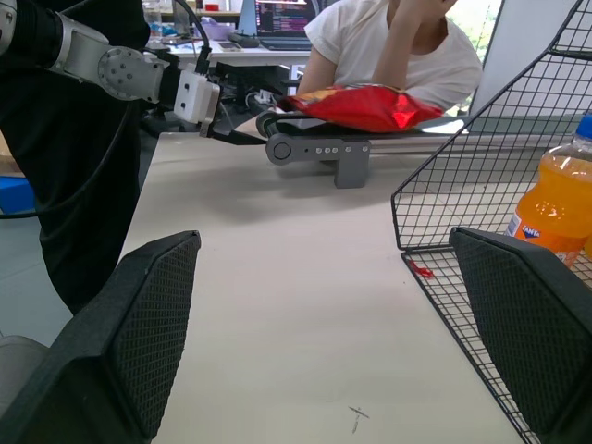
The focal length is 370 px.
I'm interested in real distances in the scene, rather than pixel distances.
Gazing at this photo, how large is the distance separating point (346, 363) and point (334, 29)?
90.5cm

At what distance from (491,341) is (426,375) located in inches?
8.29

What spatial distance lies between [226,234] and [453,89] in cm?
76.4

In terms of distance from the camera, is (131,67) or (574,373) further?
(131,67)

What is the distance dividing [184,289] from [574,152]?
344mm

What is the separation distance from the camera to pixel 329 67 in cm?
98.0

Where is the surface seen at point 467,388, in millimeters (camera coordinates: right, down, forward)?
(126, 119, 259)

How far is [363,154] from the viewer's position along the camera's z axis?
49.2cm

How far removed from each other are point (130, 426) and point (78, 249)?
85.4 centimetres

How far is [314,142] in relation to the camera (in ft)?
1.54

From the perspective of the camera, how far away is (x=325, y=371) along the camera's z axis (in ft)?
0.86

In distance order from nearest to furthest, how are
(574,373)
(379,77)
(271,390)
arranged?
(574,373) < (271,390) < (379,77)

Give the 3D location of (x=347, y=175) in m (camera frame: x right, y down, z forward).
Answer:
(0.077, -0.064, 0.504)

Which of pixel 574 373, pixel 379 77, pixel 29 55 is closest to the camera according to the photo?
pixel 574 373

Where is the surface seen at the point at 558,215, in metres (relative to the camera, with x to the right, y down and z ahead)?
(0.230, -0.006, 0.314)

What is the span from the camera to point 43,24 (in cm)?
34.5

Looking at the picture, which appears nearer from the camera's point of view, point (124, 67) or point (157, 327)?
point (157, 327)

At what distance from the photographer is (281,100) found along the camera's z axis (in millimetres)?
493

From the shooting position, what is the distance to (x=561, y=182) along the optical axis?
307 millimetres

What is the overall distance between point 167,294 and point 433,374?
0.821ft

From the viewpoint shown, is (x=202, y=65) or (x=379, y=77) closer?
(x=202, y=65)

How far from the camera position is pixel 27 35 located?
1.107 feet

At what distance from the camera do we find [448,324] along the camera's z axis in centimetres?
30.9
